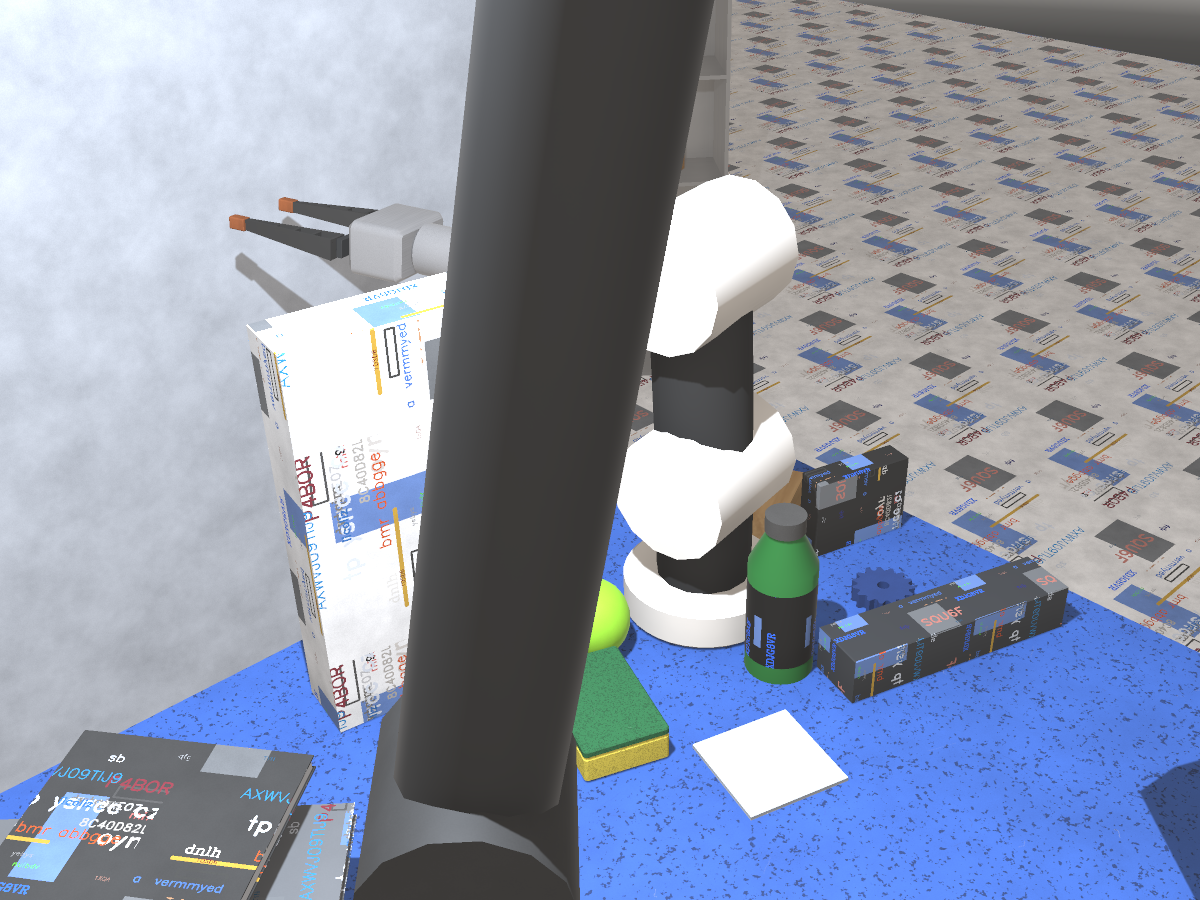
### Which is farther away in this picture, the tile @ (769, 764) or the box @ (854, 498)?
the box

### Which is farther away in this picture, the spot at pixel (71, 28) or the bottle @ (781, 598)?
the spot at pixel (71, 28)

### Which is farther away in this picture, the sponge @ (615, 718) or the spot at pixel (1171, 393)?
the spot at pixel (1171, 393)

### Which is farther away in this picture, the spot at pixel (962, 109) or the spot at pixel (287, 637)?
the spot at pixel (962, 109)

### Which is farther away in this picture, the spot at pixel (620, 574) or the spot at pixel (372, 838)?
the spot at pixel (620, 574)

